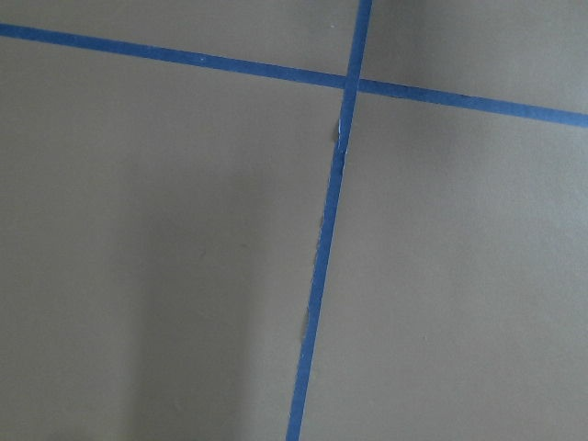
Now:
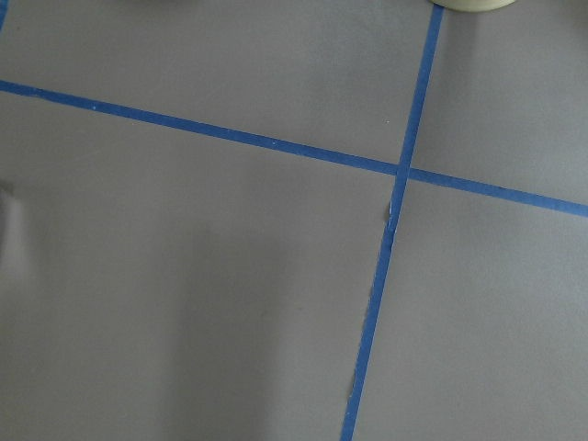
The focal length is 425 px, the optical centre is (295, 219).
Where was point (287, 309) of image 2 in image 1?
[229, 246]
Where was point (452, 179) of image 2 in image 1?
[408, 89]
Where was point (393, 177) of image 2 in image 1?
[341, 91]
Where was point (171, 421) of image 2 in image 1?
[111, 375]
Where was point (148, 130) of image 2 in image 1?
[57, 54]
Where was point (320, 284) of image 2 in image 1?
[264, 217]
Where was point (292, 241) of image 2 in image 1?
[231, 170]
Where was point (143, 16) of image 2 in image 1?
out of view
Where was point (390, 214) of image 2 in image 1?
[340, 134]
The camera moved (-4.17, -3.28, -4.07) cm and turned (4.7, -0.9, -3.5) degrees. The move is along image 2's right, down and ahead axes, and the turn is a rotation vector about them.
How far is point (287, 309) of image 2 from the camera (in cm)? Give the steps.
Match in image 1: (229, 246)
Lens distortion: small
Without the rotation = (229, 246) rotated by (-4.7, 0.9, 3.5) degrees = (233, 277)
Shift in x = 233 - 287 = -54 px
Pixels from centre = 233 - 295 = -62 px
Depth = (focal length × move right - pixels from centre × move ahead) / shift = (425 × (-4.17) - (-62) × (-4.07)) / (-54) = (-1772.25 - 252.34) / (-54) = -2024.59 / (-54) = 37.5 cm
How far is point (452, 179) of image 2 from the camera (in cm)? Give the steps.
Match in image 1: (408, 89)
Lens distortion: small
Without the rotation = (408, 89) rotated by (-4.7, 0.9, 3.5) degrees = (419, 133)
Shift in y = 133 - 179 = -46 px
Pixels from centre = 133 - 219 = -86 px
Depth = (focal length × move down - pixels from centre × move ahead) / shift = (425 × (-3.28) - (-86) × (-4.07)) / (-46) = (-1394 - 350.02) / (-46) = -1744.02 / (-46) = 37.9 cm
